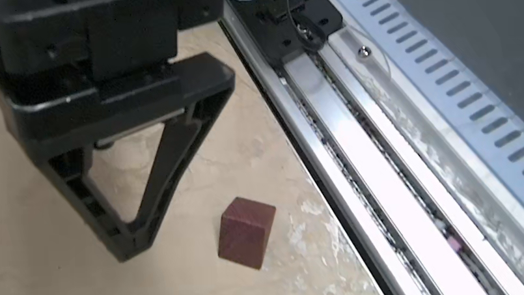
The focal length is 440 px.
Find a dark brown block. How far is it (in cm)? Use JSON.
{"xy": [247, 217], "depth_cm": 28.0}
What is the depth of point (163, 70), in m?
0.13
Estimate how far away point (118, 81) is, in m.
0.12
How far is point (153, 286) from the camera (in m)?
0.29
